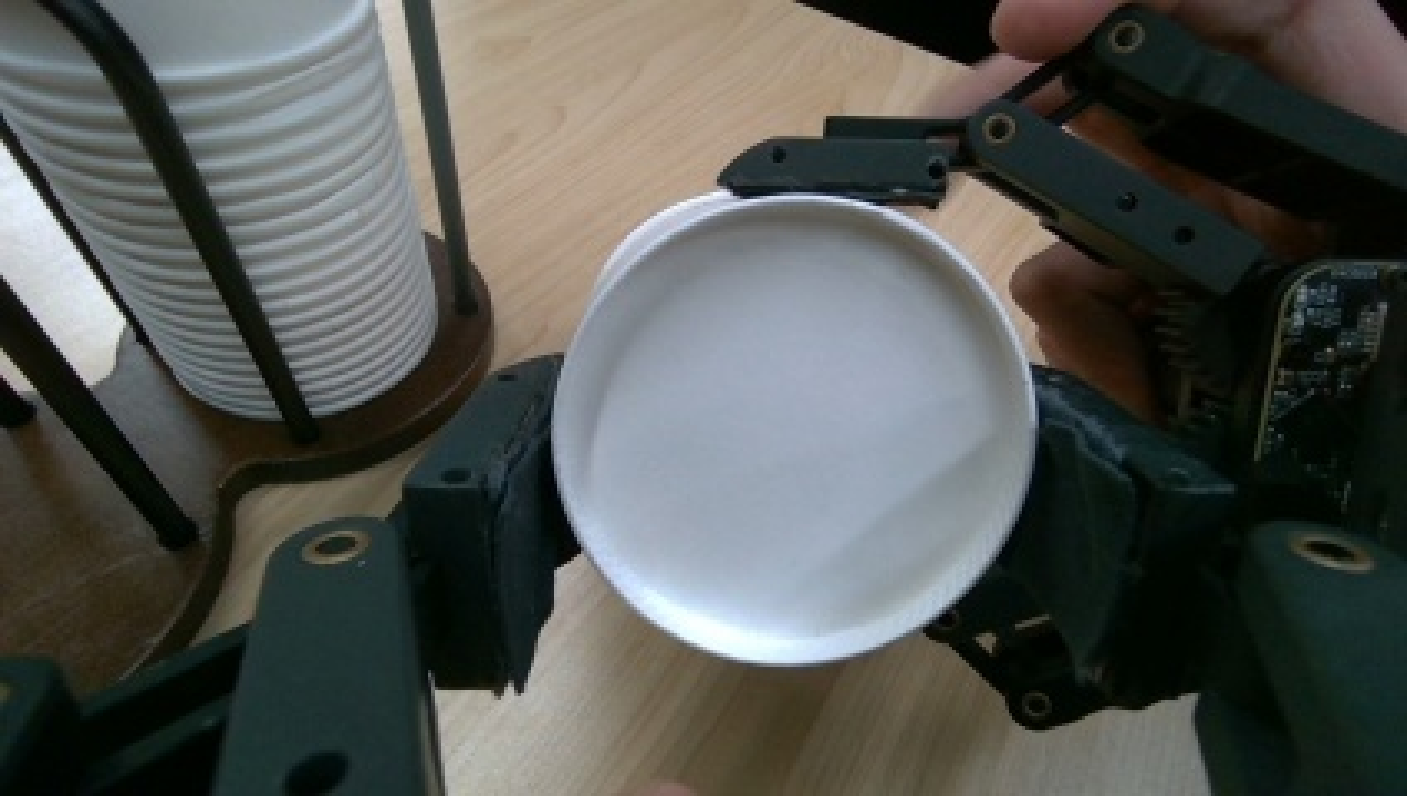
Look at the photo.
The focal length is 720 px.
<question>Jaw opening for the white paper cup at pixel 794,422?
(1) 2.3 in (2) 4.2 in</question>
<answer>1</answer>
<question>From where this photo was taken, how far away is the white paper cup at pixel 794,422?
(1) 1.1 in (2) 3.5 in (3) 1.9 in</question>
<answer>2</answer>
